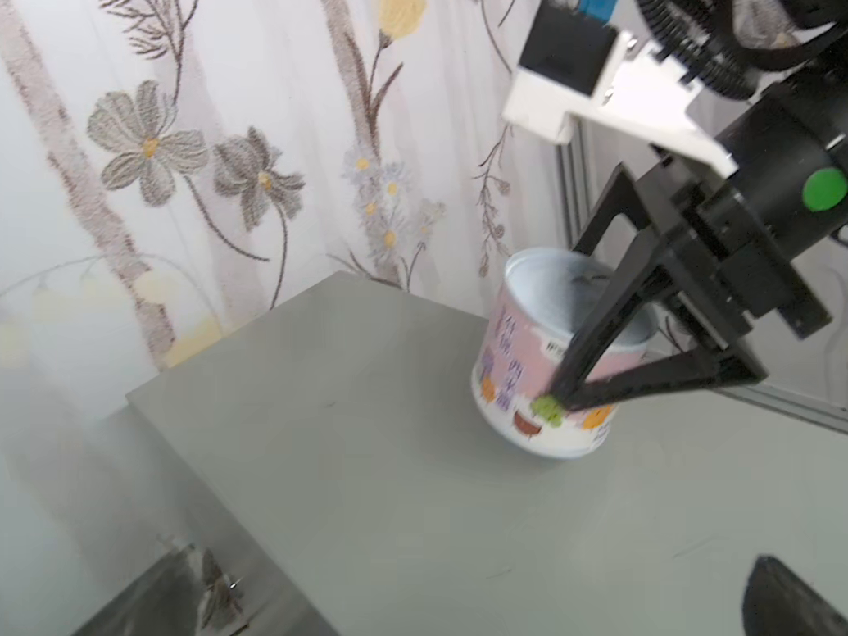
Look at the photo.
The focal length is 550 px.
If the gripper moves 6.4 cm in the direction it points, is it still short of the pink-labelled can at (522, 369), or not? Yes or no?
yes
How far left/right must the TCP travel to sit in line with the pink-labelled can at (522, 369)? Reply in plain English.
For the fingers to line up with the pink-labelled can at (522, 369), the hand should shift 2.6 cm to the right.
